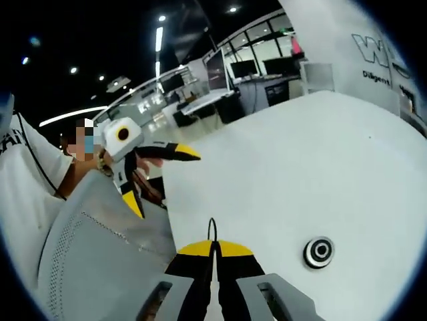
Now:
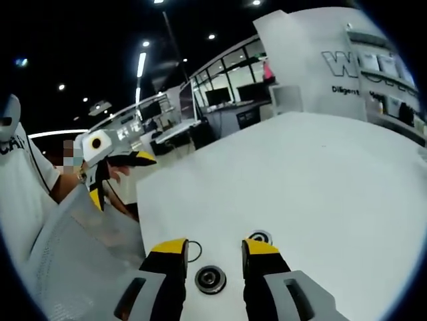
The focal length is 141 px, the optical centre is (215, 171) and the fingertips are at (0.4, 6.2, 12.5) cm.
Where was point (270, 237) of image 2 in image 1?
[333, 246]
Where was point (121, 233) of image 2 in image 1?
[146, 219]
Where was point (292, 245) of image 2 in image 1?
[347, 250]
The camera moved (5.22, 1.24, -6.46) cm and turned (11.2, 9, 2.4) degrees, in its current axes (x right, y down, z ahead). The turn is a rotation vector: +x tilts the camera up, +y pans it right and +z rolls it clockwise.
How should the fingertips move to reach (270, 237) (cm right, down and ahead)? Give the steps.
Same point in image 1: (333, 246)
Lens distortion: too large to triangulate
Estimated depth: about 17.6 cm
Right of the camera: about 8.0 cm
Down from the camera: about 9.5 cm
From the fingertips = (right, down, depth) - fingertips = (8.0, 9.5, 17.6) - (0.4, 6.2, 12.5) = (7.6, 3.3, 5.1) cm
Between the fingers? no
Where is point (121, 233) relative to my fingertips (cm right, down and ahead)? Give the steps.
Same point in image 1: (146, 219)
Lens distortion: too large to triangulate
Estimated depth: about 24.2 cm
Right of the camera: about -21.0 cm
Down from the camera: about 13.7 cm
From the fingertips = (right, down, depth) - fingertips = (-21.0, 13.7, 24.2) - (0.4, 6.2, 12.5) = (-21.4, 7.5, 11.7) cm
Between the fingers? no
